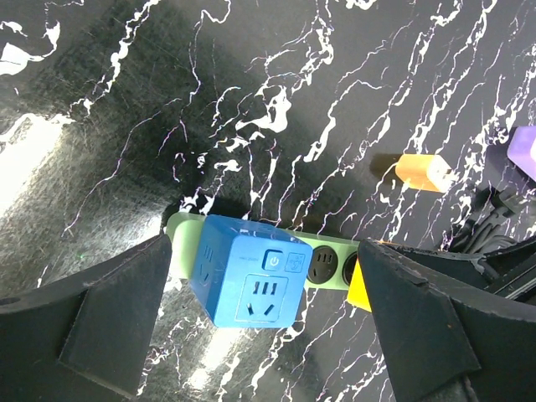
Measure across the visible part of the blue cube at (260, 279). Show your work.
Physical span ≈ 7.8 cm
Opposite edges: (194, 263), (303, 290)
Apparent span = √((303 - 194)² + (290 - 263)²) = 112 px
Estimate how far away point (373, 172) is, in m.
0.351
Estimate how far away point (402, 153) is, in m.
0.366
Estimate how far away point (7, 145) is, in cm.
20.7
